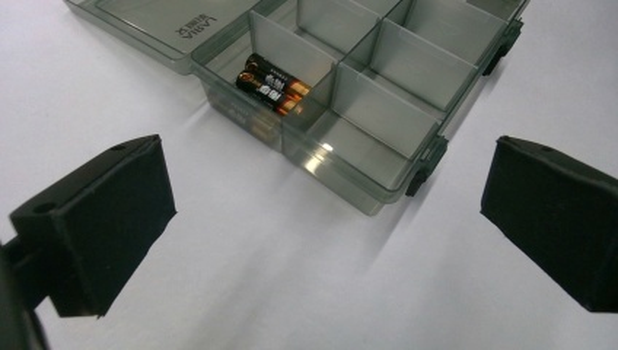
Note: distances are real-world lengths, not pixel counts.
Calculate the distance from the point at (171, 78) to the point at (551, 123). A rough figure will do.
Around 264 mm
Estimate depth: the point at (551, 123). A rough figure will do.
Around 219 mm
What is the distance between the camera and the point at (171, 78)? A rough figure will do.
Around 213 mm
